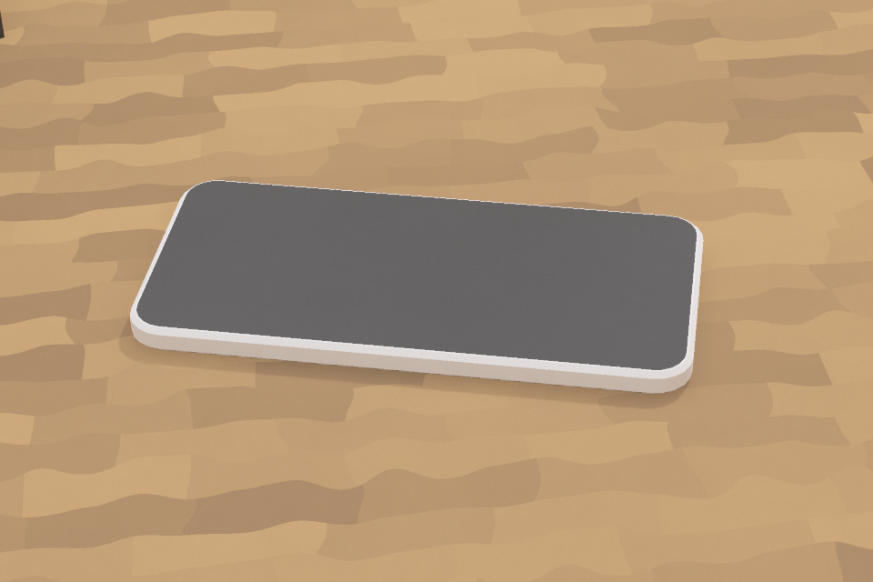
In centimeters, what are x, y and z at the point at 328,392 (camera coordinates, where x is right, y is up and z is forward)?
(-3.0, -2.8, 55.3)

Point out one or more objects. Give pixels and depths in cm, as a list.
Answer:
- phone (426, 285): 57.8 cm

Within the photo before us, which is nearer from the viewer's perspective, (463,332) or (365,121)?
(463,332)

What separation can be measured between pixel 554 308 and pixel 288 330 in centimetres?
7.5

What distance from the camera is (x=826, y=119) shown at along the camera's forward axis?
2.170ft

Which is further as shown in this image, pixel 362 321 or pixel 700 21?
pixel 700 21

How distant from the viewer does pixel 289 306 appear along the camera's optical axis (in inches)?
22.46

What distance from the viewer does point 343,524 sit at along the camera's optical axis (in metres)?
0.512

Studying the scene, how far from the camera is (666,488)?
52.1cm

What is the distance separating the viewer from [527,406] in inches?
21.55

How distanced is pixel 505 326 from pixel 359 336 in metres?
0.041

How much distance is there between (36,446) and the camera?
53.6cm

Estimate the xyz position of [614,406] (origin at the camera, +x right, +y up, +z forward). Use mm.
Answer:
(49, -32, 547)

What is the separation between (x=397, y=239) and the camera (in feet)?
1.955

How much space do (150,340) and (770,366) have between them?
0.572 feet

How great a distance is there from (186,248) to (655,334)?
0.464 feet

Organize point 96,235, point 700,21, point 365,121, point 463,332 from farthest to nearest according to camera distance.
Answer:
point 700,21 > point 365,121 > point 96,235 > point 463,332

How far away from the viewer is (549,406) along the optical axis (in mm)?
547
